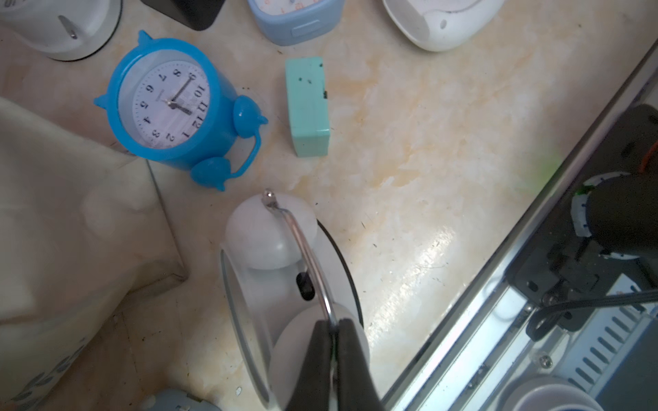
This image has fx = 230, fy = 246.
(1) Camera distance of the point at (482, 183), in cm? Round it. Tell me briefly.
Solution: 22 cm, roughly.
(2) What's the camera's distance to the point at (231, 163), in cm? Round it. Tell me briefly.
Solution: The camera is 24 cm from the point at (231, 163).
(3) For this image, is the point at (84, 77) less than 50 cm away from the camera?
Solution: Yes.
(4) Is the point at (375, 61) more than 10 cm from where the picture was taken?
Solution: Yes.
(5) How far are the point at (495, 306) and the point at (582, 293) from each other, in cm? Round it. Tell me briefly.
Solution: About 6 cm.
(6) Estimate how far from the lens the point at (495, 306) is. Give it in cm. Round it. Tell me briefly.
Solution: 22 cm.
